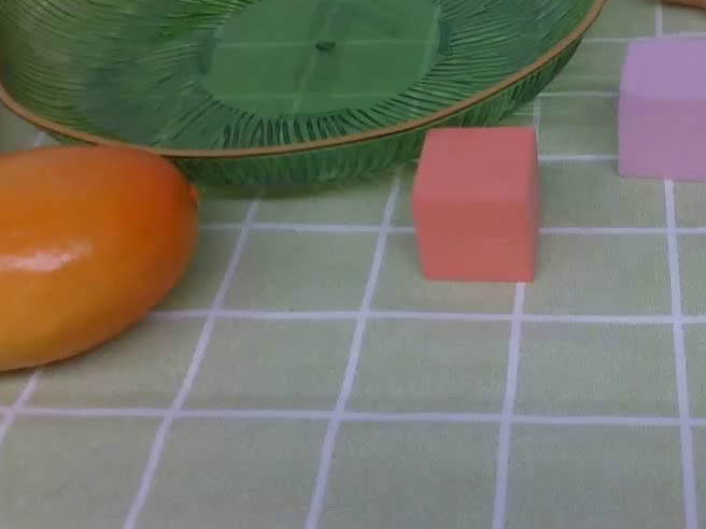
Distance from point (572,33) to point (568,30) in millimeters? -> 34
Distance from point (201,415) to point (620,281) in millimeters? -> 131
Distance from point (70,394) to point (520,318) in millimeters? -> 135
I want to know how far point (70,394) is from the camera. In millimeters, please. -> 304
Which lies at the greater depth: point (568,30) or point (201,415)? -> point (568,30)
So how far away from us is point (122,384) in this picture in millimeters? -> 302
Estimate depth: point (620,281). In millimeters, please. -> 294
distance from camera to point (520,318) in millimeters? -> 291
